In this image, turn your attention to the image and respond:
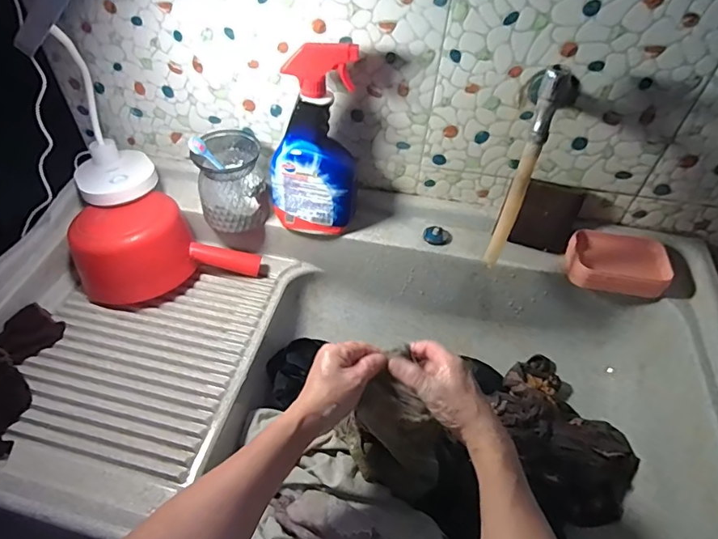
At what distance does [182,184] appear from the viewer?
0.82 metres

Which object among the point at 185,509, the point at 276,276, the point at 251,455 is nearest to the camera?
the point at 185,509

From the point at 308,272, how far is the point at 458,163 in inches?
11.57

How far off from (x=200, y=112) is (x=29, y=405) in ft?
1.60

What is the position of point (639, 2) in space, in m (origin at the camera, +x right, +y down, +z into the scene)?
(0.294, -0.282, 0.537)

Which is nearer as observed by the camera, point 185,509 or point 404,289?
point 185,509

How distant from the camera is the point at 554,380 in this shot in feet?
2.52

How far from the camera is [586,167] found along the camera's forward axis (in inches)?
27.05

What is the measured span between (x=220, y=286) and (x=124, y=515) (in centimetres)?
36.6

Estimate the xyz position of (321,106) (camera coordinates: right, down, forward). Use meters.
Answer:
(-0.051, -0.211, 0.617)

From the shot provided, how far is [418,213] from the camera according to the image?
0.78 m

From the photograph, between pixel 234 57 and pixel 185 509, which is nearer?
pixel 185 509

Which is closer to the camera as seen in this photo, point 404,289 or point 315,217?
point 315,217

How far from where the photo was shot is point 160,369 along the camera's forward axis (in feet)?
2.02

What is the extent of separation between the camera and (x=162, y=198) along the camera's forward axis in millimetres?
706

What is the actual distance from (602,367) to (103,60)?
90.6 centimetres

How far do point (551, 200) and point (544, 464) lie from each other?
0.36 metres

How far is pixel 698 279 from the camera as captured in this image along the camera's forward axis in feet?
2.27

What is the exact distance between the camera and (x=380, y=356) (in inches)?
21.34

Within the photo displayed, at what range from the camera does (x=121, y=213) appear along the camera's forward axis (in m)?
0.69

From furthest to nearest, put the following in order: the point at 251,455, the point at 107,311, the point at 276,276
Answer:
the point at 276,276
the point at 107,311
the point at 251,455

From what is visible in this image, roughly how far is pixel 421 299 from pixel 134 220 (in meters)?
0.47

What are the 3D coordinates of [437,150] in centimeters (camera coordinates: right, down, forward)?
(11.3, -17.4, 71.0)
